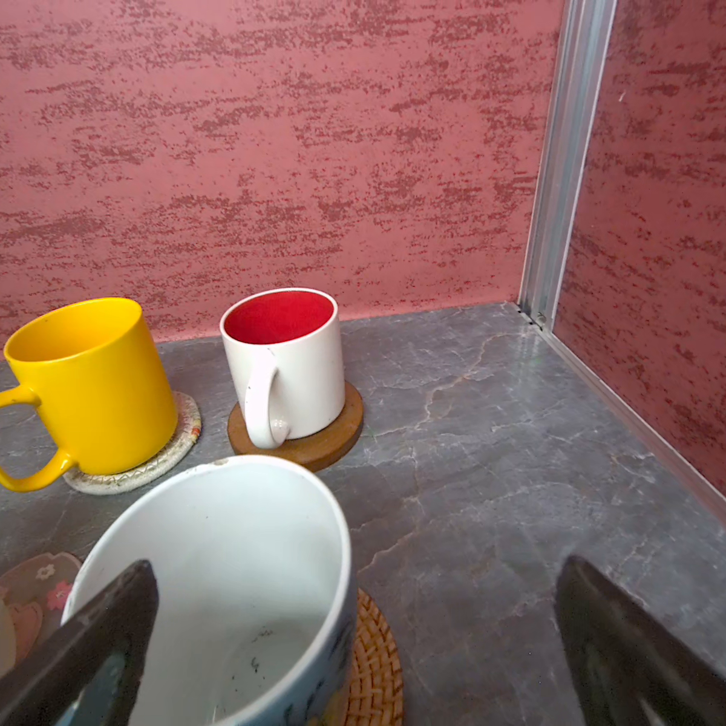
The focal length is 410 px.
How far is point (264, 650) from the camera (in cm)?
18.7
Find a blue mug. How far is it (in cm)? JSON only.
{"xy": [238, 530], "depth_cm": 16.3}
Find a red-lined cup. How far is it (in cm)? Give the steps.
Position in the image: (282, 326)
Edges: (271, 290), (308, 435)
Span in pixels = sqrt((308 - 271)^2 + (435 - 290)^2) = 150 px
Physical span ≈ 11.2 cm
Depth = focal length * physical span / span in pixels = 410 * 11.2 / 150 = 30.6 cm
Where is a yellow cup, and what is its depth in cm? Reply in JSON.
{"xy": [80, 356], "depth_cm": 24.0}
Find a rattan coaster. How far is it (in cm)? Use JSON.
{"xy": [375, 679], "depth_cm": 18.4}
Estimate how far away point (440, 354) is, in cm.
40.7
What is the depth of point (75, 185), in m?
0.405
